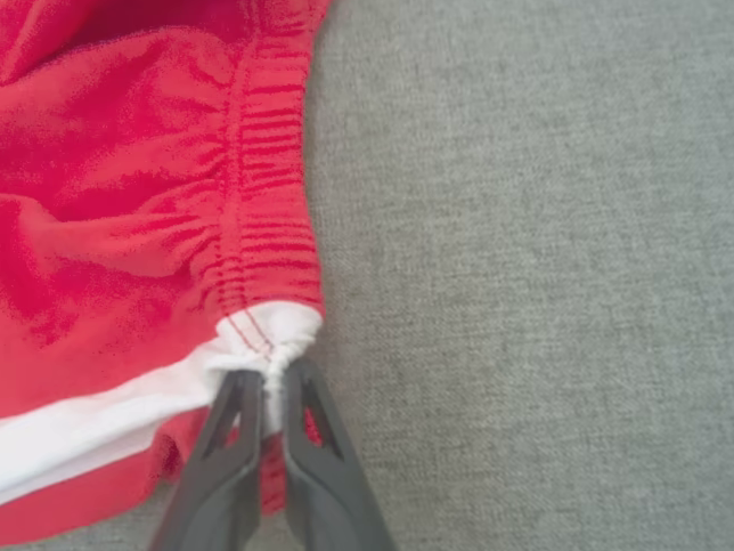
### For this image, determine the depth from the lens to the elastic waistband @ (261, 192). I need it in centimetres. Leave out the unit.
13.6

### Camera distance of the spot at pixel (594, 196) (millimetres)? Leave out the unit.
143

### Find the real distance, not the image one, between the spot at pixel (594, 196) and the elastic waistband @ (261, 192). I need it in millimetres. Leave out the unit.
79

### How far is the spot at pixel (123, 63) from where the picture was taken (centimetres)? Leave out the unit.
14.9

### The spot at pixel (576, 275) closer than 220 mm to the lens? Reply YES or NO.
YES

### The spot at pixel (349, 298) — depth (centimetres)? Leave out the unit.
13.5

